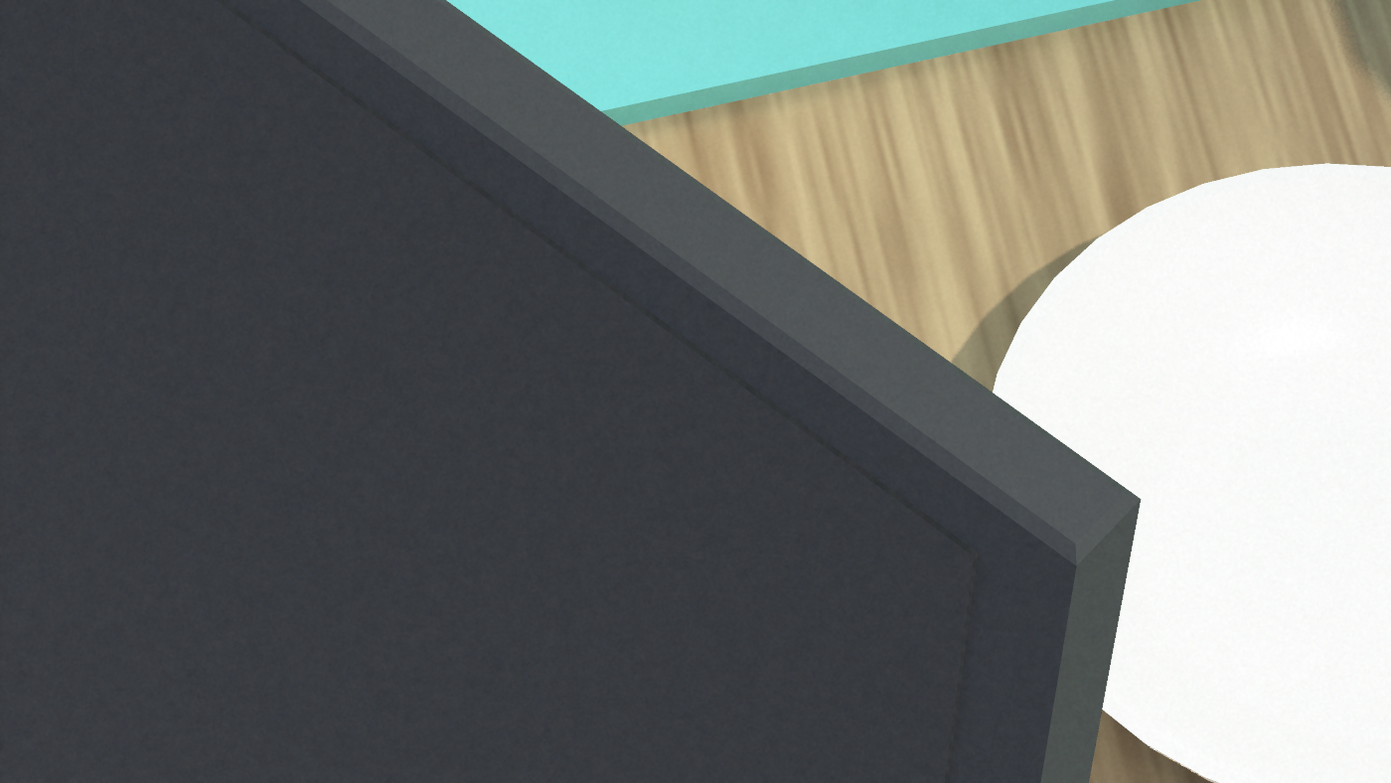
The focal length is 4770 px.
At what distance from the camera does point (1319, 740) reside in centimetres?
90.0

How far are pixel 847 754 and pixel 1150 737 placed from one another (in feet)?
1.517

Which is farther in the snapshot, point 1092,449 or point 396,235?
point 1092,449

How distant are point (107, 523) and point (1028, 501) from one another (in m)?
0.167

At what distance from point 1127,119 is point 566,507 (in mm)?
576

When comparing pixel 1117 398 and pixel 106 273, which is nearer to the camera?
pixel 106 273

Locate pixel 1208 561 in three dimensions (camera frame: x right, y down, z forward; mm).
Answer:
(99, 33, 923)

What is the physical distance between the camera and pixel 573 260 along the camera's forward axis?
0.388 metres

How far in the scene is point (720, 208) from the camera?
38.0 centimetres

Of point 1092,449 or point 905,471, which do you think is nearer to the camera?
point 905,471

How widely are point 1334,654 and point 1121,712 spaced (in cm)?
6.0

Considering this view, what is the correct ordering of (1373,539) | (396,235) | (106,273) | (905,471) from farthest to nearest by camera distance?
(1373,539)
(106,273)
(396,235)
(905,471)

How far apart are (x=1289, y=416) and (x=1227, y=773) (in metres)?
0.100

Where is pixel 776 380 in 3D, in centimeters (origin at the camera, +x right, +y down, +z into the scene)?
(0.6, -0.1, 37.8)

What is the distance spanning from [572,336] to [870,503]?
3.3cm

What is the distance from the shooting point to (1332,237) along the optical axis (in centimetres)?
94.6

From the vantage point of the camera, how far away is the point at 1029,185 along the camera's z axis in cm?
97.6

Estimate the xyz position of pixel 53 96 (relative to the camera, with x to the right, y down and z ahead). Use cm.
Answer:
(-5.9, -2.7, 44.0)

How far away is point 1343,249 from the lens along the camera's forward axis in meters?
0.946

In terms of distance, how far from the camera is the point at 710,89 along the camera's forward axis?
980mm

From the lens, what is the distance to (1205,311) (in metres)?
0.944

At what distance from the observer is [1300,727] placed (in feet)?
2.963

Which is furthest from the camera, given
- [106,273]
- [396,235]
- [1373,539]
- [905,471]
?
[1373,539]
